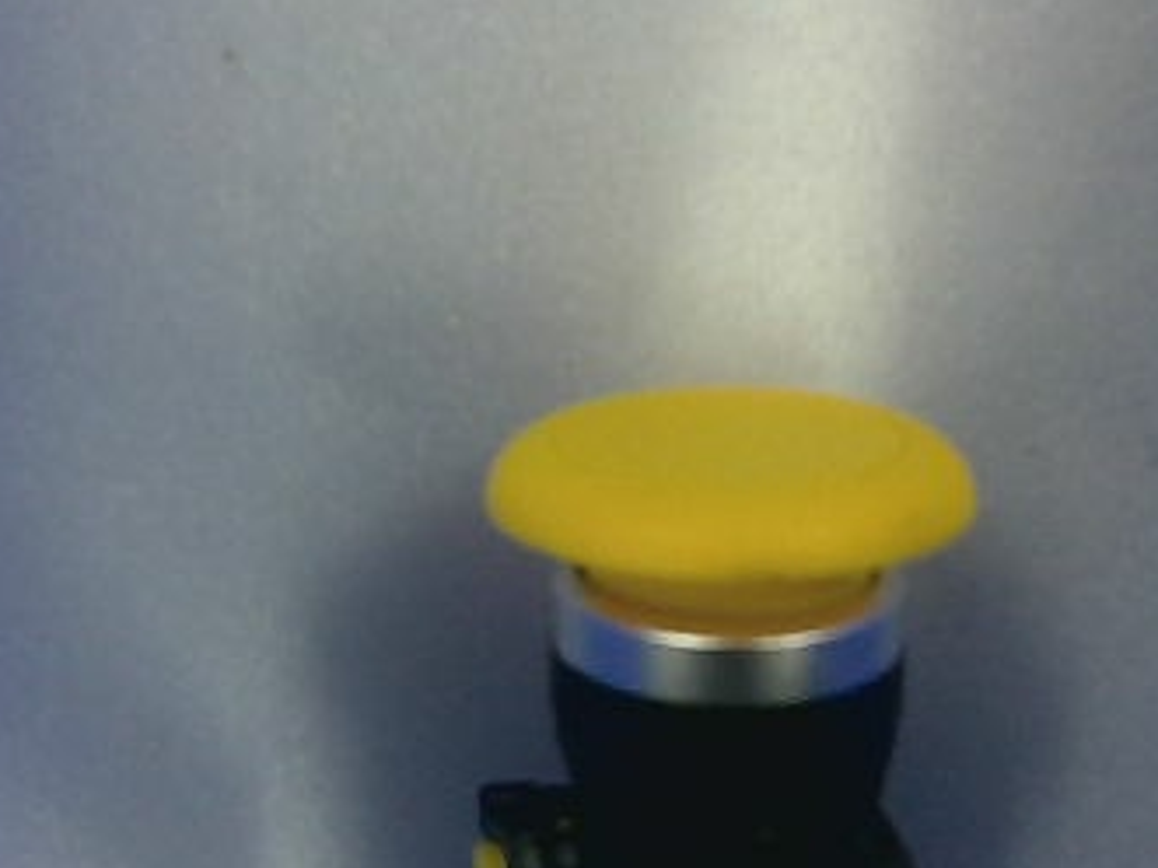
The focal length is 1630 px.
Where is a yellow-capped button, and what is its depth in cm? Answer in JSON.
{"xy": [711, 505], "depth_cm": 13.4}
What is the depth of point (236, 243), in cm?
15.5
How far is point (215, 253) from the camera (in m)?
0.156
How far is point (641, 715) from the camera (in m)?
0.135
